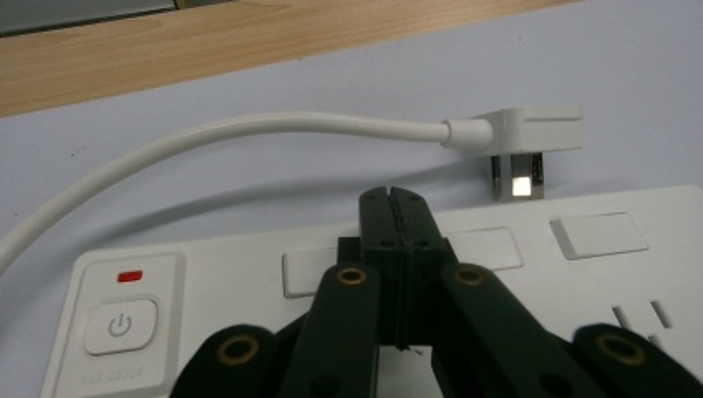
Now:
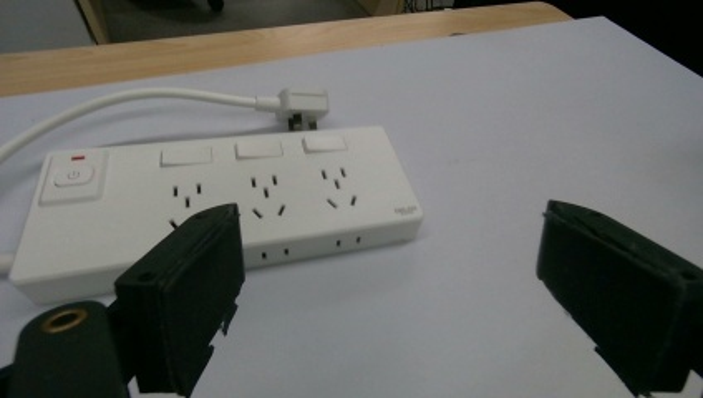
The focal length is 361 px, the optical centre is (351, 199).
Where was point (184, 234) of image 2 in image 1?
on the gripper
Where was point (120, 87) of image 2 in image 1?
[200, 87]
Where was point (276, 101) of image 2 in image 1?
[485, 132]
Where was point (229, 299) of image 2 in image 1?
on the gripper
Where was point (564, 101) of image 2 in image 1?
out of view
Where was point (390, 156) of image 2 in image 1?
out of view
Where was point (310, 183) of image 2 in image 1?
hidden
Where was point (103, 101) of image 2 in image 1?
[173, 146]
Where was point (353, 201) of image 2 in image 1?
out of view
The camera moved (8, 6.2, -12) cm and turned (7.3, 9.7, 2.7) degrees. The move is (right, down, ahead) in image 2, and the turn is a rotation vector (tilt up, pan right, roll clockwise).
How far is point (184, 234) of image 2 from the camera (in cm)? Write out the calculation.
Same point in image 1: it moves with the camera, so can't triangulate
Estimated depth ~ 7.7 cm
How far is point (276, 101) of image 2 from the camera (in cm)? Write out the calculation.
Same point in image 1: (485, 132)
Lens distortion: small
With the camera's turn undone = (485, 132) rotated by (-7.3, -9.7, -2.7) degrees = (415, 176)
Disparity in x = 415 - 276 = 139 px
Pixels from centre = 415 - 351 = 64 px
Depth = (focal length * move right - pixels from centre * move ahead) / disparity = (361 * 8 - 64 * (-12)) / 139 = (2888 - (-768)) / 139 = 3656 / 139 = 26.3 cm
